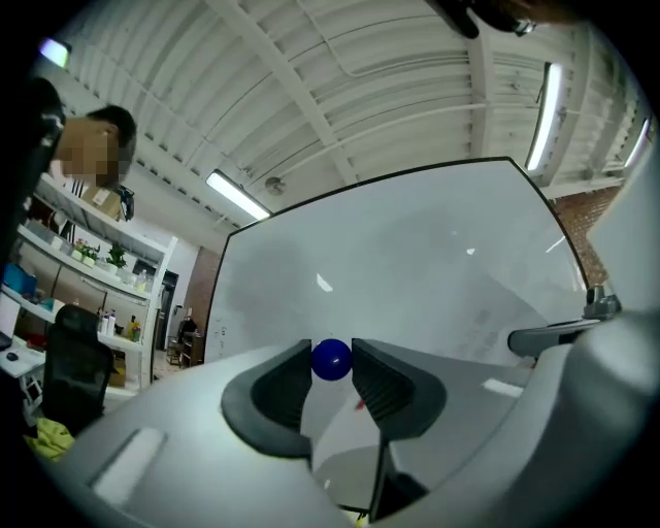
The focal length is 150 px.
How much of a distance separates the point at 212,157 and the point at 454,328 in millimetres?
2199

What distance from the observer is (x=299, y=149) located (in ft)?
4.346

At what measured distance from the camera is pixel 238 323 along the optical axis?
0.422 meters

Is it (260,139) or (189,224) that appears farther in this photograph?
(189,224)

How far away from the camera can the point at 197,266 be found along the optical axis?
15.092 ft

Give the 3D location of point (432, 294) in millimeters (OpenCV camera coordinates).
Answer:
(193, 58, 259)

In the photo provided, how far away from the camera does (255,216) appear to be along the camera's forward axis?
1.591 meters

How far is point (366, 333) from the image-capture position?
0.281 metres

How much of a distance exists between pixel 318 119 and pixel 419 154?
110.7cm

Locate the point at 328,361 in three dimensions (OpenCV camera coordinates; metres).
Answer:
(-0.001, 0.065, 0.094)

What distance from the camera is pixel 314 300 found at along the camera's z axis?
35.4cm

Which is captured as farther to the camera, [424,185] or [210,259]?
[210,259]

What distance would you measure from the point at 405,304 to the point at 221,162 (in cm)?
207.5

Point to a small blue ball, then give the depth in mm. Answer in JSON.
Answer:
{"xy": [331, 359], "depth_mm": 94}

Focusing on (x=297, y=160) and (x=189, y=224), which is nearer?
(x=297, y=160)

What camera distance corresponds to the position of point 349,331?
296mm

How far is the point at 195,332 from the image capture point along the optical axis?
10.960 ft

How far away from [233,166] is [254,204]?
56.3 cm
